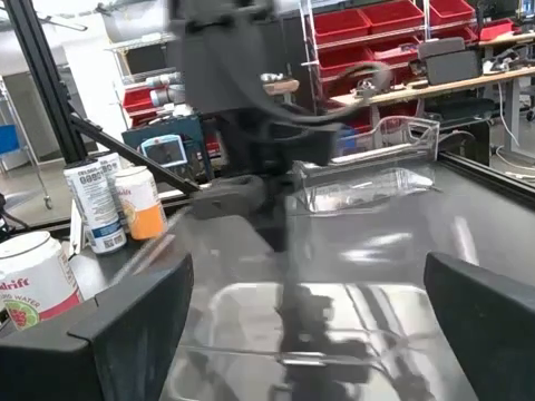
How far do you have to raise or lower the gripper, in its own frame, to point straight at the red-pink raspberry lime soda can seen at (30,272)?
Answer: Move 12.2 cm down.
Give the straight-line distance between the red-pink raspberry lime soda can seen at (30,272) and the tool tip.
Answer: Something like 33.2 cm.
